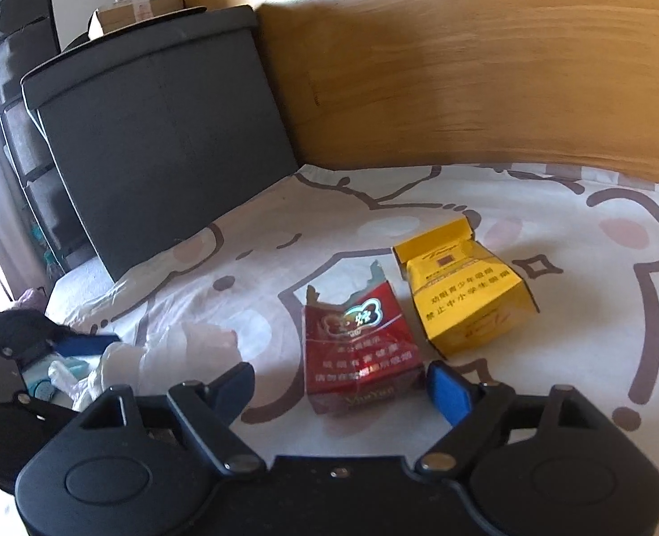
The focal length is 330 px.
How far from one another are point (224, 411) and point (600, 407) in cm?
15.3

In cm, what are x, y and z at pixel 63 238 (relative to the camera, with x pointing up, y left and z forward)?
(11.3, 89.5, 85.9)

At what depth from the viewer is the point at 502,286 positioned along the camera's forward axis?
13.8 cm

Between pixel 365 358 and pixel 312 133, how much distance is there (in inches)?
17.51

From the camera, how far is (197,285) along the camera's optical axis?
33.2 centimetres

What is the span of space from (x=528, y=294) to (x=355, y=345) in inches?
3.28

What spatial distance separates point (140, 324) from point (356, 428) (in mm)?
263

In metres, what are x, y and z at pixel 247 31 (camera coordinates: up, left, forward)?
(0.376, 0.134, 0.423)

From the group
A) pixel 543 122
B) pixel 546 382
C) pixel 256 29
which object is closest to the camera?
pixel 546 382

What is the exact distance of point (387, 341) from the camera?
141mm

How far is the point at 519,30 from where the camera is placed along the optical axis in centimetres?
21.5

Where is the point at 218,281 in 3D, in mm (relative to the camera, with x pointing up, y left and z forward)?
(-12, 112, 325)

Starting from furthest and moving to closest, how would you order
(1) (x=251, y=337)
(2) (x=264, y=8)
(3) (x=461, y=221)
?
(2) (x=264, y=8) > (1) (x=251, y=337) > (3) (x=461, y=221)

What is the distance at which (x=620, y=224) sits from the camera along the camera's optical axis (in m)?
0.182

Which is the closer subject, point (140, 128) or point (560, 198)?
point (560, 198)

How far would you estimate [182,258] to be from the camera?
1.346 ft

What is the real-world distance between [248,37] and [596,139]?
49.6 centimetres

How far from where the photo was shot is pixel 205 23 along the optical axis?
37.3cm

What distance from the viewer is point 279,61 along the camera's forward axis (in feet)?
1.492

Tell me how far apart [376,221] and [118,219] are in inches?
12.90

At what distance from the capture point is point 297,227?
1.267 ft

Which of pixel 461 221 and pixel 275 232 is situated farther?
pixel 275 232

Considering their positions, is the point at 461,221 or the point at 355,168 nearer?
the point at 461,221
